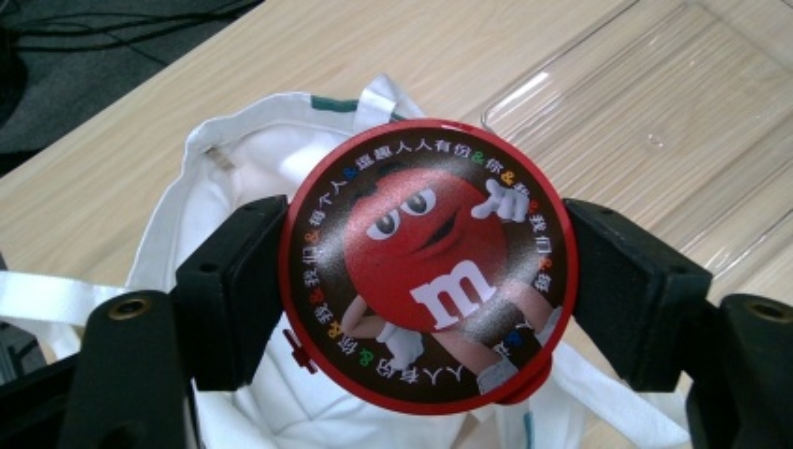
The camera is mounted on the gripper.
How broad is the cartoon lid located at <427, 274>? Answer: 5.9 cm.
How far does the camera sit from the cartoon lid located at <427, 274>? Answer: 7.9 cm.
